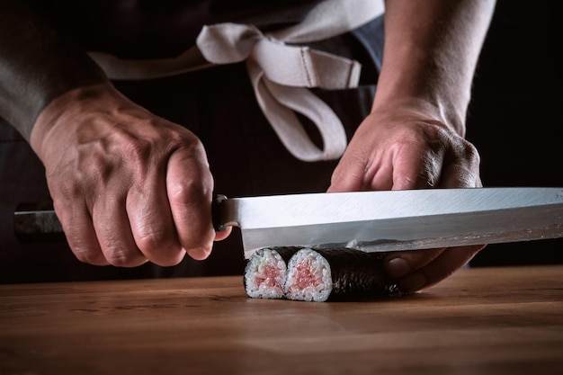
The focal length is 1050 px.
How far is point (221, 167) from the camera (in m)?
0.80
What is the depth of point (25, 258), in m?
0.80
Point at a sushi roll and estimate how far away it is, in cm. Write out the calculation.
Location: (336, 275)
Endpoints: (287, 274), (397, 286)
Size in the image = sqrt((397 - 287)^2 + (286 - 274)^2) = 111 px
Actual size: about 6.2 cm
Depth = focal length * actual size / size in the image = 1050 * 6.2 / 111 = 58.6 cm
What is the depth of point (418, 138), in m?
0.65
